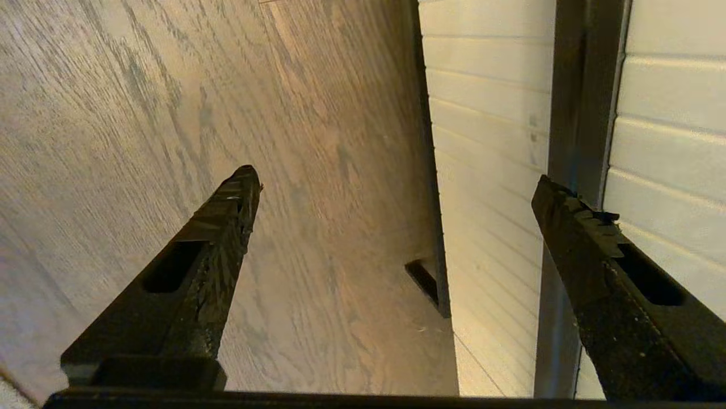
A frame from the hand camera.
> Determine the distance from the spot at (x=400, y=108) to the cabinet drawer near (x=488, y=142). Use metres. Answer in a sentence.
Measured in 3D, the distance from the spot at (x=400, y=108) to the cabinet drawer near (x=488, y=142) is 0.203 meters.
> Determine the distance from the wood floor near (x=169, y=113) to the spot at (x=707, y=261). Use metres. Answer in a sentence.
Measured in 3D, the distance from the wood floor near (x=169, y=113) to the spot at (x=707, y=261) is 0.373 meters.
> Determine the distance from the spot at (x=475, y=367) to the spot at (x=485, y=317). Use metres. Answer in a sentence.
Measured in 3D, the distance from the spot at (x=475, y=367) to the spot at (x=485, y=317) is 0.095 meters.
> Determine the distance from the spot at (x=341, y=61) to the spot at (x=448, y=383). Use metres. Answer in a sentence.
Measured in 3D, the distance from the spot at (x=341, y=61) to the spot at (x=448, y=383) is 0.562 meters.
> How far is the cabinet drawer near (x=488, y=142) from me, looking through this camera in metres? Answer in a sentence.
Looking through the camera, the cabinet drawer near (x=488, y=142) is about 0.224 meters away.
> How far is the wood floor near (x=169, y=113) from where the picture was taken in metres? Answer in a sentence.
The wood floor near (x=169, y=113) lies at roughly 0.329 meters from the camera.
